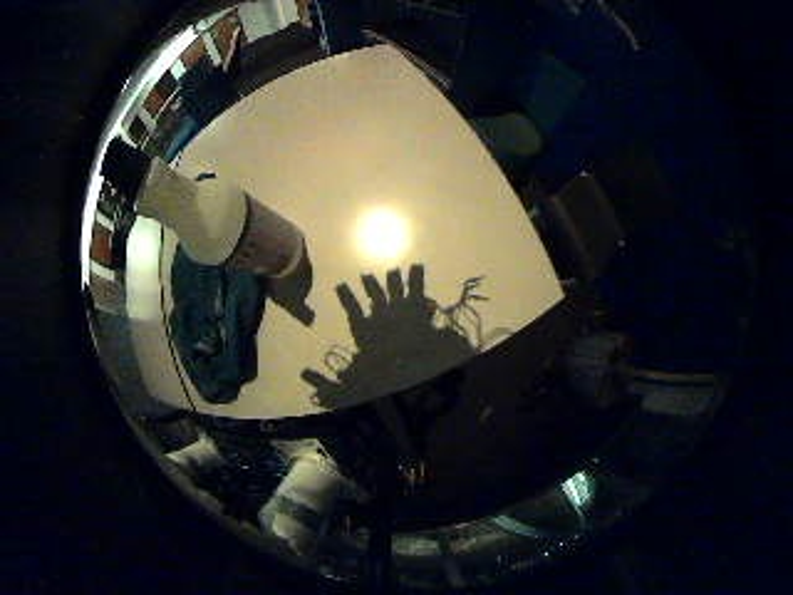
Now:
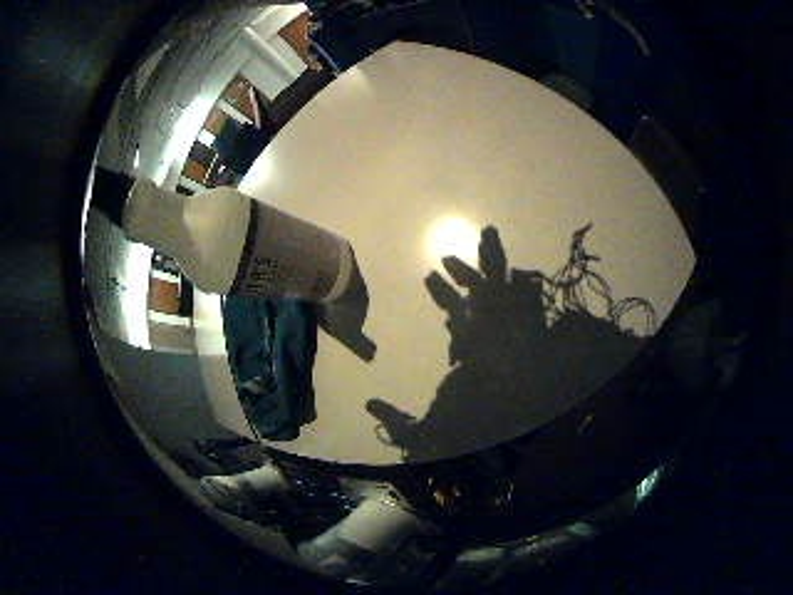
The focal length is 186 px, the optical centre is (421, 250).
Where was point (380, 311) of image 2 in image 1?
[320, 289]
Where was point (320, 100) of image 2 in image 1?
[298, 80]
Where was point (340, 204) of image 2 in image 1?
[298, 199]
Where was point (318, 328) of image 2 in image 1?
[266, 297]
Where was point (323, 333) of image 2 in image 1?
[270, 302]
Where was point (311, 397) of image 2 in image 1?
[254, 358]
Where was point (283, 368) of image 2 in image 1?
[236, 329]
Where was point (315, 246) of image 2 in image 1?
[282, 236]
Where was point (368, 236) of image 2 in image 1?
[317, 232]
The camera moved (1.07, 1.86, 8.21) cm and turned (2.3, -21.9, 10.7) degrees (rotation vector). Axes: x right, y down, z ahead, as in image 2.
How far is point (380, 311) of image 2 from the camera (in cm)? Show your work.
Match in image 1: (320, 289)
Lens distortion: too large to triangulate
Depth by eye ~ 16.8 cm
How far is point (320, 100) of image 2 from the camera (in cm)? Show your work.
Match in image 1: (298, 80)
Lens distortion: too large to triangulate
Depth by eye ~ 39.1 cm
